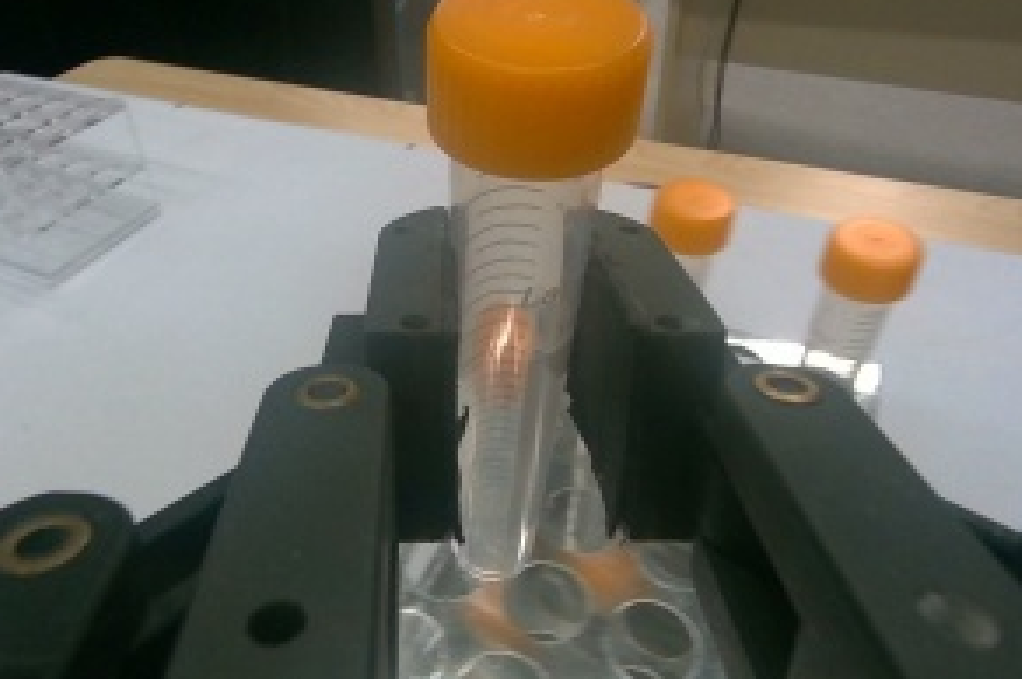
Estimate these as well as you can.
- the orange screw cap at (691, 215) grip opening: 2.0 cm.
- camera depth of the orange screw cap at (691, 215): 19.1 cm.
